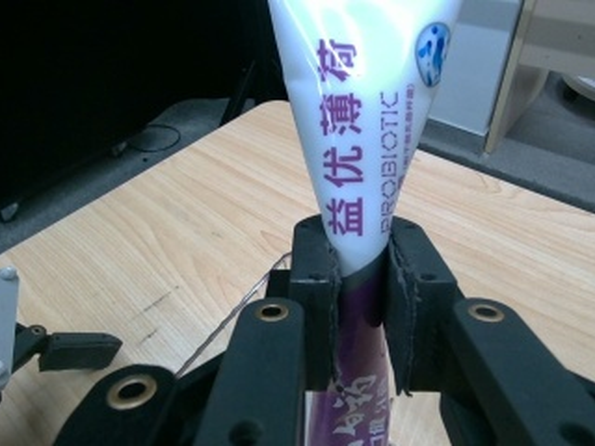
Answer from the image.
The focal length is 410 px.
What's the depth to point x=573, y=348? 9.7 inches.
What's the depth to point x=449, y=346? 2.8 inches.
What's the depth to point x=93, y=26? 51.5 inches.
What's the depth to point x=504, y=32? 44.3 inches.
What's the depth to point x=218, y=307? 11.6 inches.
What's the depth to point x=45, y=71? 49.8 inches.
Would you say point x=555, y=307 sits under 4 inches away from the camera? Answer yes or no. No.
